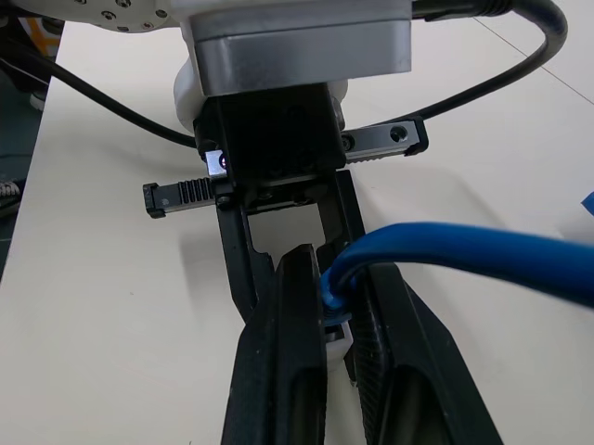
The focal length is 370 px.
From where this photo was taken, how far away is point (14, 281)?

~6.7 in

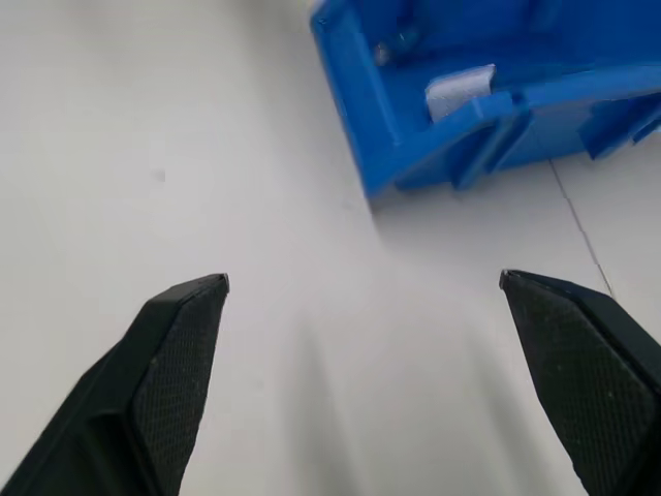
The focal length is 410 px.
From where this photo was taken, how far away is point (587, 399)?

~2.7 in

